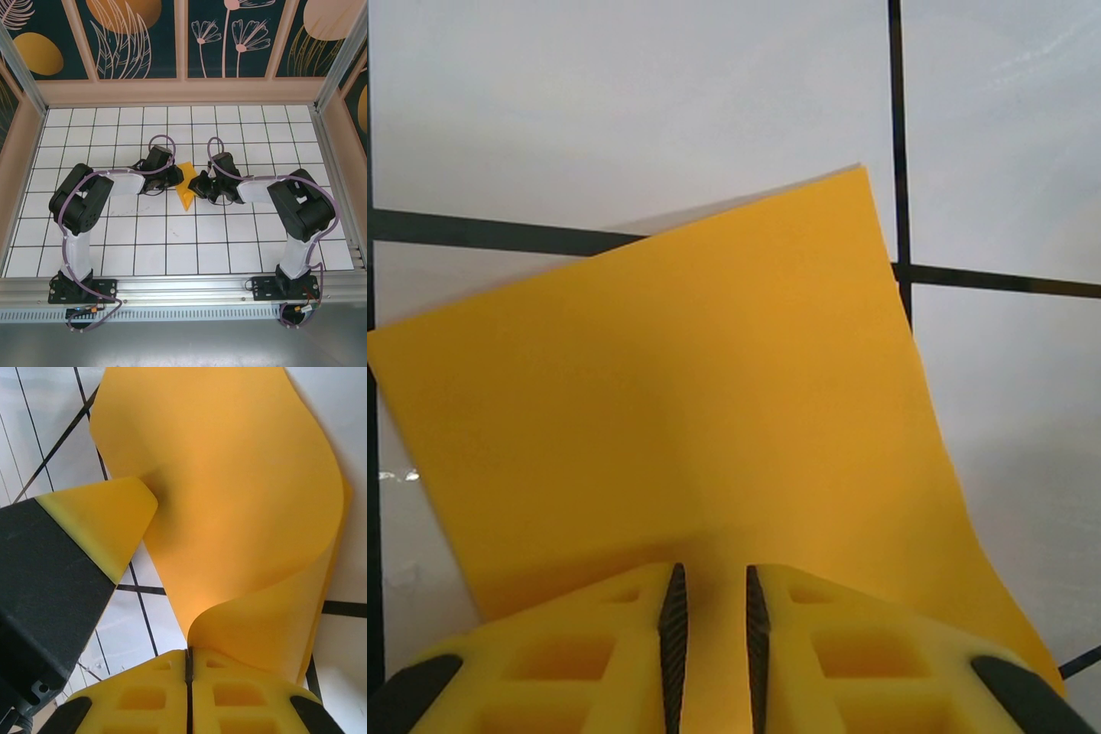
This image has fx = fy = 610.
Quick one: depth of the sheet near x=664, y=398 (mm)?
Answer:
96 mm
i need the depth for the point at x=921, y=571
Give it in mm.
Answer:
129 mm
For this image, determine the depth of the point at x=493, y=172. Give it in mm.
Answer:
82 mm
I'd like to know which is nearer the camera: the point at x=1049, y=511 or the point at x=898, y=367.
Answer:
the point at x=898, y=367
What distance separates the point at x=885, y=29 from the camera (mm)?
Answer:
127 mm
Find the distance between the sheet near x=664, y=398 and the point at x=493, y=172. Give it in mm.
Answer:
41 mm
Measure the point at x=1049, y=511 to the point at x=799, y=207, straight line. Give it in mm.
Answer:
105 mm
